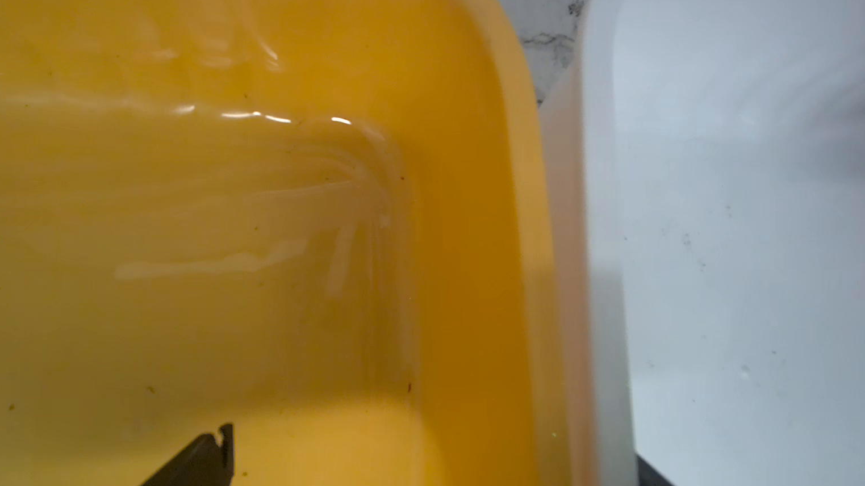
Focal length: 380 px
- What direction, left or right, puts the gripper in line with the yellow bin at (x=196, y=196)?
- Left
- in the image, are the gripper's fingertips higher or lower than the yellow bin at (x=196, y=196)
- Lower
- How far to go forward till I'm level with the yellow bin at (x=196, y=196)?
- 0.063 m
